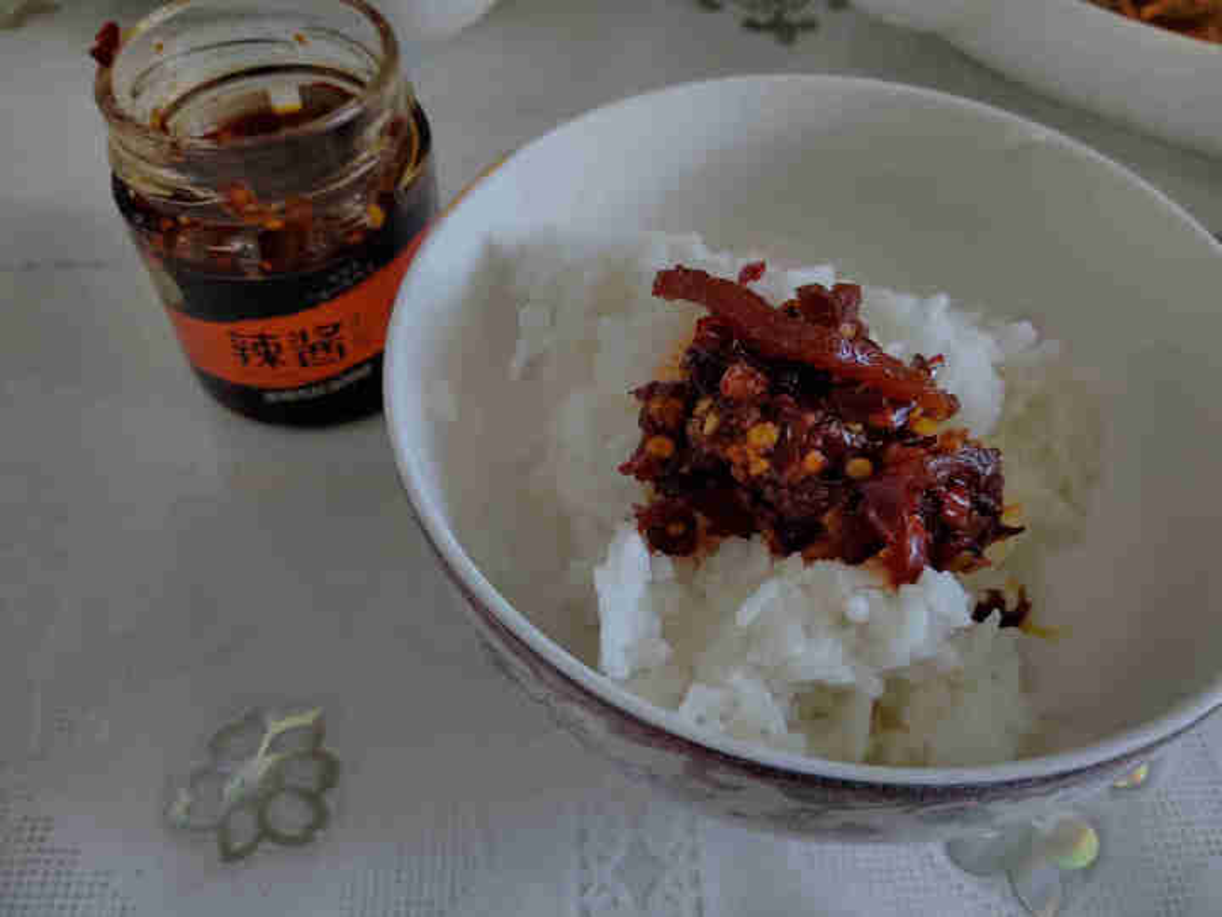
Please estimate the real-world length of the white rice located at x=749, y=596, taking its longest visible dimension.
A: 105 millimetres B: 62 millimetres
A
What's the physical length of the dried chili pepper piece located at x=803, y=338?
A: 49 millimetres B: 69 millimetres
A
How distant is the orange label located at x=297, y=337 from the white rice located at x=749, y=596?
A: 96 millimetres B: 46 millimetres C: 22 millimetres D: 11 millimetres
A
